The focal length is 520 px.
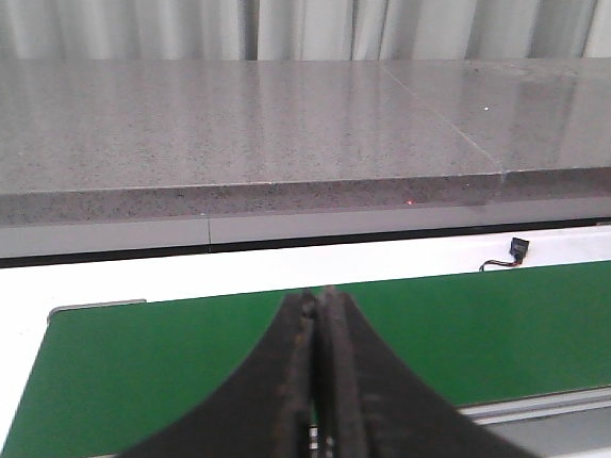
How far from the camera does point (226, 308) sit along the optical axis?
45.7 centimetres

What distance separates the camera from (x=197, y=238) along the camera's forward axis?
0.650m

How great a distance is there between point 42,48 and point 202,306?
909 millimetres

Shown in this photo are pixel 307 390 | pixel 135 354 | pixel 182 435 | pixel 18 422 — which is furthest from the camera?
pixel 135 354

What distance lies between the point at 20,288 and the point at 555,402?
0.534 meters

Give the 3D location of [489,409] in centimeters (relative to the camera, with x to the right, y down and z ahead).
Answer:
(13.0, 12.8, 37.5)

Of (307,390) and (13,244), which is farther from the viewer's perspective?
(13,244)

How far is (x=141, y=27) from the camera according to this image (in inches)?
43.76

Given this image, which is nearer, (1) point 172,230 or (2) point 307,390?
(2) point 307,390

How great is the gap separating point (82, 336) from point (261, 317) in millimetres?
142

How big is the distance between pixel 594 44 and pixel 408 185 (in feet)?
3.169

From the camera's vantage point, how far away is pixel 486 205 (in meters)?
0.696

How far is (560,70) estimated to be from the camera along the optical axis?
45.76 inches

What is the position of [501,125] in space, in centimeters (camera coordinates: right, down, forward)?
(31.0, -16.4, 81.4)

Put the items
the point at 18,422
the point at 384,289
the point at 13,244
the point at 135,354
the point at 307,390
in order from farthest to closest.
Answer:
1. the point at 13,244
2. the point at 384,289
3. the point at 135,354
4. the point at 18,422
5. the point at 307,390

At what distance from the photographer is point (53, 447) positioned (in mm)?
338

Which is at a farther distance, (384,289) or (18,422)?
(384,289)

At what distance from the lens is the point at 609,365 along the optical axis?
0.405m

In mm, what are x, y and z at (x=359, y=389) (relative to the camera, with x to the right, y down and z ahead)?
(8, 23, 75)

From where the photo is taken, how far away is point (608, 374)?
1.306 ft

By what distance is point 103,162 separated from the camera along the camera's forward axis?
2.126 ft

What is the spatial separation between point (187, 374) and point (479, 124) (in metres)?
0.620
